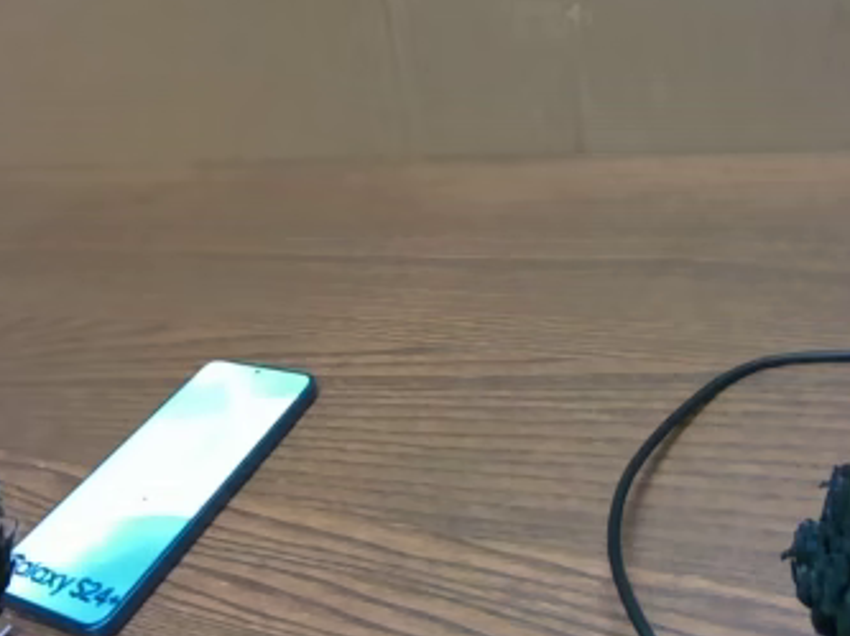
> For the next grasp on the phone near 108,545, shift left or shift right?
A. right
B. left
B
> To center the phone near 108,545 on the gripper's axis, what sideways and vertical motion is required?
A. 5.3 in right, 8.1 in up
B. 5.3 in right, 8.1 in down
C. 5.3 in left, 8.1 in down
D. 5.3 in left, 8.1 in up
C
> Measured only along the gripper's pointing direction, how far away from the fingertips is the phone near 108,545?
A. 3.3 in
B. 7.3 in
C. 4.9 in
B
